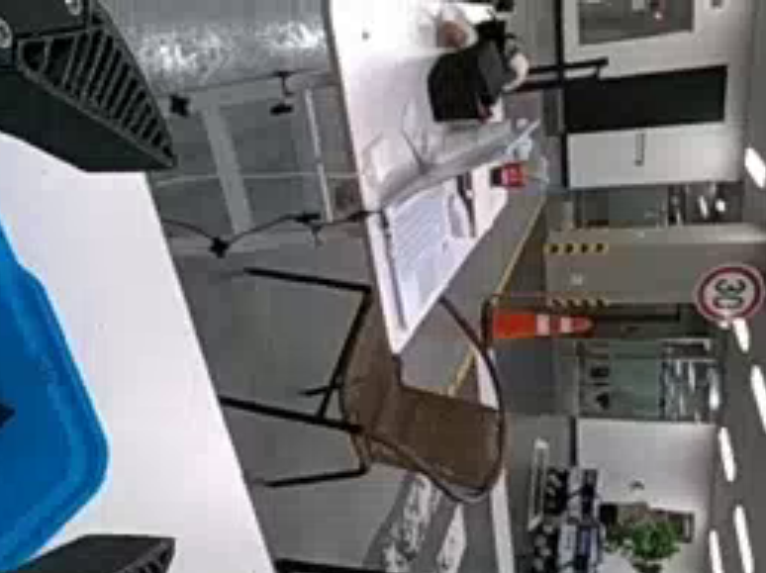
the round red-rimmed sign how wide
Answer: 0.47 m
